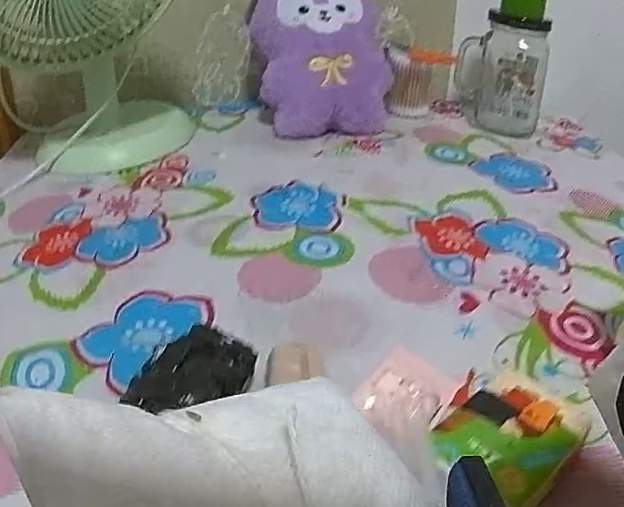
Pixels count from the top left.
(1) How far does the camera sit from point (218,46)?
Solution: 65.2 cm.
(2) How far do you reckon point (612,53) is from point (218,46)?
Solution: 55.7 cm.
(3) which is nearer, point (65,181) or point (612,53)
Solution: Point (65,181).
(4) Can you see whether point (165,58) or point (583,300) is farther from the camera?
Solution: Point (165,58).
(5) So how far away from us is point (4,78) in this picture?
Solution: 59.6 cm.
